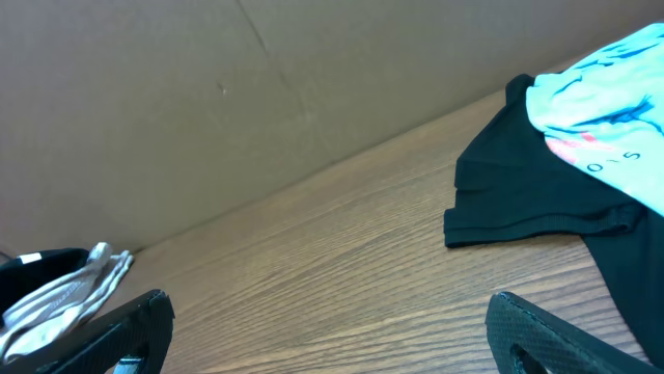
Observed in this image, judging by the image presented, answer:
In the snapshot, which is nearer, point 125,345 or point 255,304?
point 125,345

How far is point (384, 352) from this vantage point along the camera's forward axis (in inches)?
10.85

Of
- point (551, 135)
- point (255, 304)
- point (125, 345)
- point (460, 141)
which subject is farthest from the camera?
point (460, 141)

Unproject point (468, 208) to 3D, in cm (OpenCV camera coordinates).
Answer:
(14.6, 2.4, 35.2)

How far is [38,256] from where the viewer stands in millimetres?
609

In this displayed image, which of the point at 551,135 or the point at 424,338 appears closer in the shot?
the point at 424,338

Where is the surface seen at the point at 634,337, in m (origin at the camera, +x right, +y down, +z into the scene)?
(0.185, 0.092, 0.203)

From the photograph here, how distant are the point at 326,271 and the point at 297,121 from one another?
297 mm

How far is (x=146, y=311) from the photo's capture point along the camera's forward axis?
0.270ft

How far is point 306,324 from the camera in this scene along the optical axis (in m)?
0.344

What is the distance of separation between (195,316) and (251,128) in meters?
0.320

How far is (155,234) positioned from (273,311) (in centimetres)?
50.1

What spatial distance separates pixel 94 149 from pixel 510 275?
70.9 cm

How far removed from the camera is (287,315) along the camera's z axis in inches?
14.57

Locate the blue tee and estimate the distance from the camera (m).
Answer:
(613,94), 0.348 m

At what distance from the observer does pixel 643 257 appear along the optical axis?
22.7 centimetres

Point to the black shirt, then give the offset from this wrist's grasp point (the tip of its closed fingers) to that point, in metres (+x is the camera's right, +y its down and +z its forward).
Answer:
[529, 187], offset (0.198, -0.033, 0.235)

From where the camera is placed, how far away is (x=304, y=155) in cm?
63.4

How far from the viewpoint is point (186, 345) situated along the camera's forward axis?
41.5 centimetres
